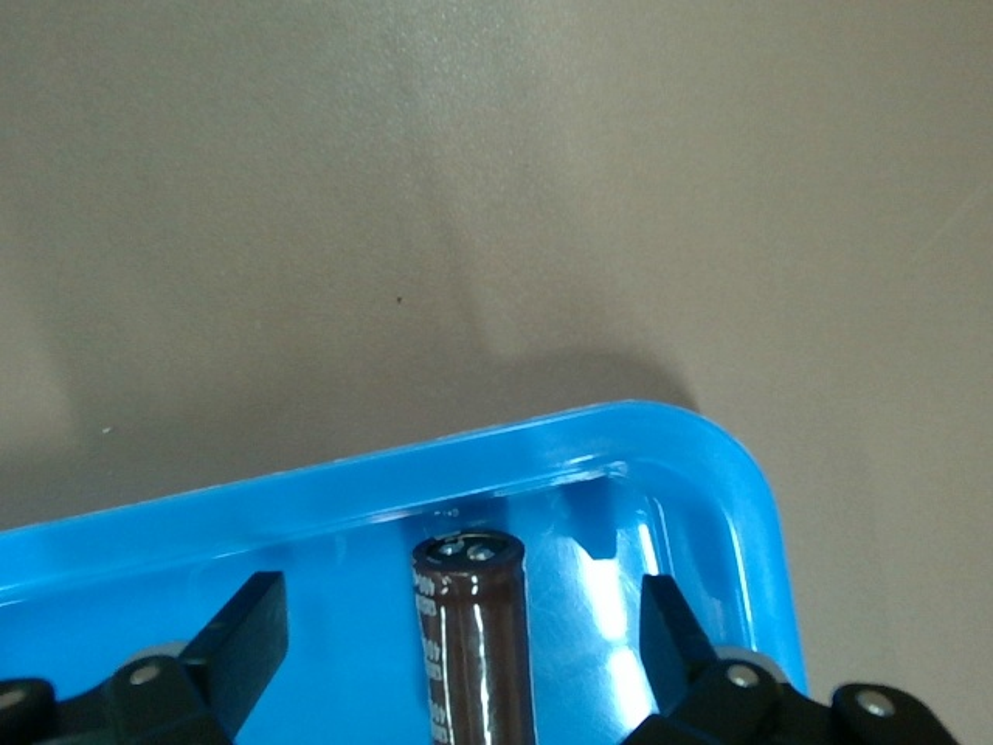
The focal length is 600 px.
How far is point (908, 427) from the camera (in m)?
0.174
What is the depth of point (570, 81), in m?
0.162
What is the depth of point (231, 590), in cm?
17.1
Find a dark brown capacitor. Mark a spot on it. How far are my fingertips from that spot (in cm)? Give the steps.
Where the fingertips would meet: at (463, 606), depth ~ 16.4 cm
Dark brown capacitor: at (474, 646), depth ~ 14.6 cm
Ahead = object depth - fingertip depth = 14.6 - 16.4 = -1.8 cm
Right of the fingertips ~ 0.4 cm
Down from the fingertips ~ 0.3 cm
Total distance = sqrt(ahead**2 + right**2 + down**2) = sqrt((-1.8)**2 + 0.4**2 + 0.3**2) = 1.9 cm
